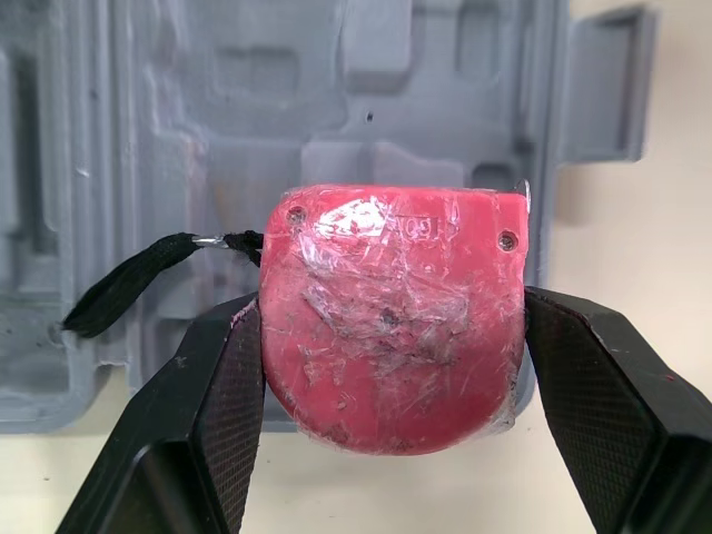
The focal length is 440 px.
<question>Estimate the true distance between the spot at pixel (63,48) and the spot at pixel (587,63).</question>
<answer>About 14.0 cm, straight-line.</answer>
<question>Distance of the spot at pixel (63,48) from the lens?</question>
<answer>About 11.3 cm from the camera.</answer>
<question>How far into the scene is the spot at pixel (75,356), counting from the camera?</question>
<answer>12.0 cm, roughly.</answer>
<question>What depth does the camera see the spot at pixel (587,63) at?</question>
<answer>About 12.1 cm from the camera.</answer>
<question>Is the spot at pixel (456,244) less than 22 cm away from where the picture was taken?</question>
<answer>Yep</answer>
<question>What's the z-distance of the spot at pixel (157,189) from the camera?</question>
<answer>Depth: 12.2 cm.</answer>
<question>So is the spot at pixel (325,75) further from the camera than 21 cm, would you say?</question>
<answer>Nope</answer>
